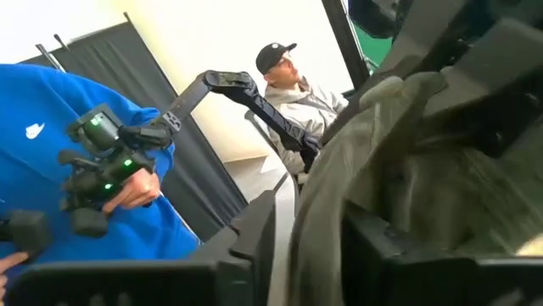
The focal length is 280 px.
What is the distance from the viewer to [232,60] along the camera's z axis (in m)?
2.392

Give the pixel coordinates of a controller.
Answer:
[106, 161]

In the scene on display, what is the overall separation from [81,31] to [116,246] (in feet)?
5.890

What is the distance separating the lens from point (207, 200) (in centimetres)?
229.2

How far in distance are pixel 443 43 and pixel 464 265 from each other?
101 millimetres

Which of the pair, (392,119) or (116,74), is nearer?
(392,119)

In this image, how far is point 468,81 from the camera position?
106 mm

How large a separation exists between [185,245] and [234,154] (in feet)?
10.459

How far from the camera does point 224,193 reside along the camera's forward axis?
2378 millimetres

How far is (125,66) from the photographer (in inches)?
72.90

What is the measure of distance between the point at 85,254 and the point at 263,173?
270.8 centimetres

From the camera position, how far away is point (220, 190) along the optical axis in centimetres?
235.2

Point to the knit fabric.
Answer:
(339, 170)

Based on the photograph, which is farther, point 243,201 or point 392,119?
point 243,201

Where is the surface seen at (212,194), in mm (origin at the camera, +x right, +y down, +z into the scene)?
(-538, 349, 2312)

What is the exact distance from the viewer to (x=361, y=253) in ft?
0.227

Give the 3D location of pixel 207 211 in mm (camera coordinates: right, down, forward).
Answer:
(-579, 491, 2302)

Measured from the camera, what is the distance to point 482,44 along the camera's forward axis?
0.338ft

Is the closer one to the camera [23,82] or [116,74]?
[23,82]
